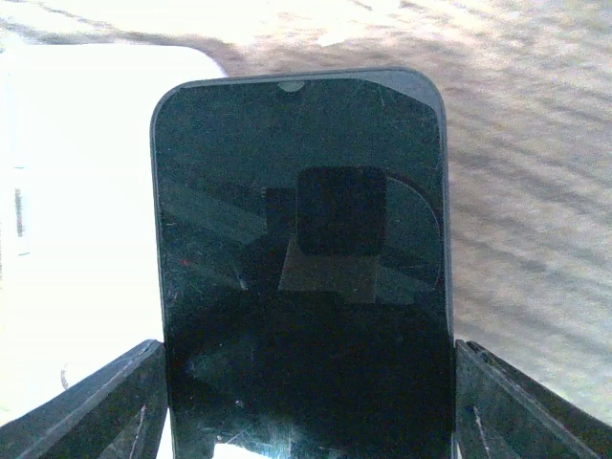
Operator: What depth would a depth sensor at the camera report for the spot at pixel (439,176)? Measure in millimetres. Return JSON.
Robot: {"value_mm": 86}
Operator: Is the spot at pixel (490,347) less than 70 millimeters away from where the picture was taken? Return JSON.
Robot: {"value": false}
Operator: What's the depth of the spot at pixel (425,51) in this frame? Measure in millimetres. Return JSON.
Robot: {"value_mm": 109}
